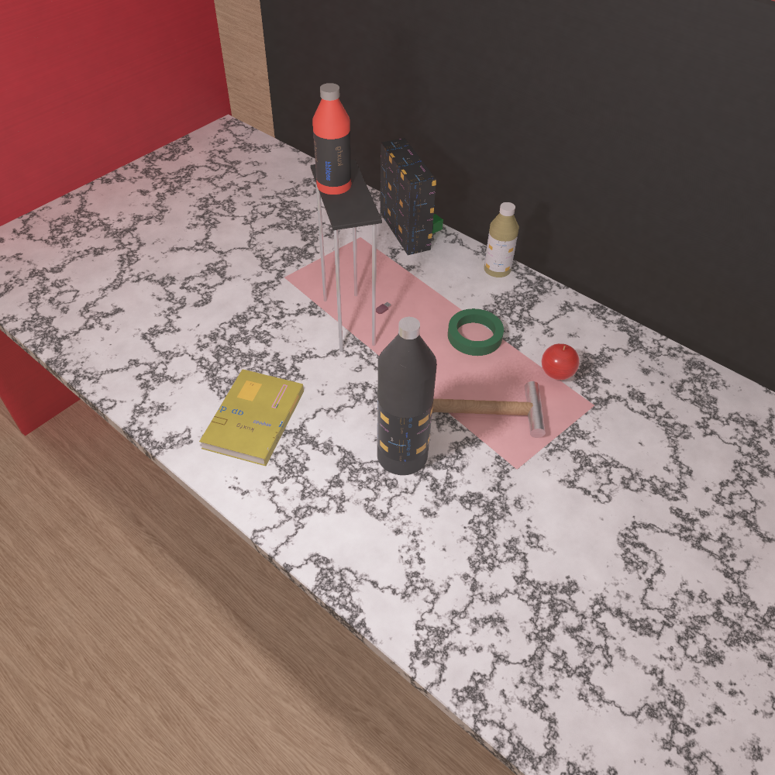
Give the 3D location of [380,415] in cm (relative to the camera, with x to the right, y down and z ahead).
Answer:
(-1.0, 4.3, 113.8)

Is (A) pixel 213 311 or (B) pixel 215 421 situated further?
(A) pixel 213 311

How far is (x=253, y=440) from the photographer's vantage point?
1.241 meters

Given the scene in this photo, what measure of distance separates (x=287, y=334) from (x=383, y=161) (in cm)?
46.1

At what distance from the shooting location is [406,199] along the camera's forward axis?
59.89 inches

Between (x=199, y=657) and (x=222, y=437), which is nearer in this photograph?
(x=222, y=437)

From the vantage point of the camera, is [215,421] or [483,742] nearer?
[483,742]

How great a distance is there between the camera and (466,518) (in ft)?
3.846

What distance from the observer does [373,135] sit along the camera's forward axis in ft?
6.317

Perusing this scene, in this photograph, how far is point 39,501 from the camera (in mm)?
1885

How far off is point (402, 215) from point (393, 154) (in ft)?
0.417

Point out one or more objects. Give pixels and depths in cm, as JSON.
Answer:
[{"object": "hammer", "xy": [501, 408], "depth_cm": 129.6}]

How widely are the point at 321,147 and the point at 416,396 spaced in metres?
0.437

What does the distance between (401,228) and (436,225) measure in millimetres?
99

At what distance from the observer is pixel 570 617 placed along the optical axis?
106.5 cm

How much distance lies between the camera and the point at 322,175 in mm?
1207

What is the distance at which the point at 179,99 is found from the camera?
185.6cm

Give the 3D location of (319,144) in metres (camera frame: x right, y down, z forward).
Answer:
(-0.109, -0.390, 1.165)
